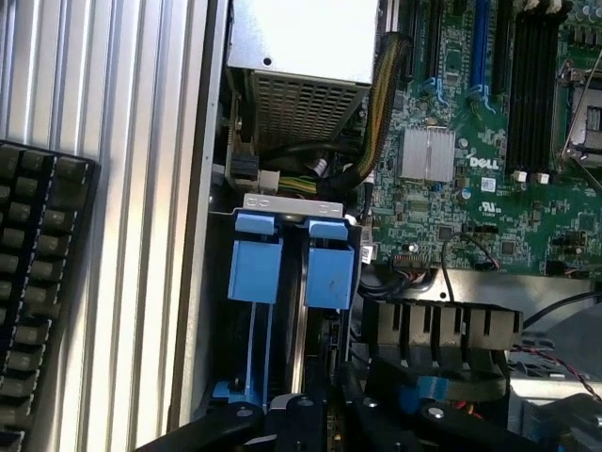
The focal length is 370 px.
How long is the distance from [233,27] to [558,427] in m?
0.261

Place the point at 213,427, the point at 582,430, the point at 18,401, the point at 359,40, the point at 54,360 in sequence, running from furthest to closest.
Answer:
the point at 54,360, the point at 18,401, the point at 582,430, the point at 359,40, the point at 213,427

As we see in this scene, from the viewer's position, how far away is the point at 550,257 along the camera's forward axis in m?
0.319

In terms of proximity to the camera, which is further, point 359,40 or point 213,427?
point 359,40

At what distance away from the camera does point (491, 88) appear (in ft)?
1.028

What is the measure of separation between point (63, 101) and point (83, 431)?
0.905 ft

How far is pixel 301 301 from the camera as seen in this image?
0.171 m

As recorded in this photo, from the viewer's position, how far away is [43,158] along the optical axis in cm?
26.9

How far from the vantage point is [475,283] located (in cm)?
32.5

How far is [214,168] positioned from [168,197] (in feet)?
0.542

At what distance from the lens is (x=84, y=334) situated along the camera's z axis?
0.305 meters

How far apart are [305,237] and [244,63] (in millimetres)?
80

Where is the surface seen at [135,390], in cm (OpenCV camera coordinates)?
(-14.0, 13.6, 31.2)

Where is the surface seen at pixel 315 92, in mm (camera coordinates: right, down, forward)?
(7, -63, 170)

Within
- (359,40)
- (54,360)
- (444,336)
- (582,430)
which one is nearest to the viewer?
(359,40)

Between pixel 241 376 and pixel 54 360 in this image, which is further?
pixel 54 360

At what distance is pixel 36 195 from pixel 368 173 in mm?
243

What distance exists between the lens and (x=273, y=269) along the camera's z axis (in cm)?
16.1

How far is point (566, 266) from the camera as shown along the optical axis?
0.994 ft

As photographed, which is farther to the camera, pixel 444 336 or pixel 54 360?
pixel 54 360

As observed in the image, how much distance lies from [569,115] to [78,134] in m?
0.420

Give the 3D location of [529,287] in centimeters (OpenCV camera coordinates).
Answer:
(20.5, 5.1, 32.9)

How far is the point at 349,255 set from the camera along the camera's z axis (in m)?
0.164
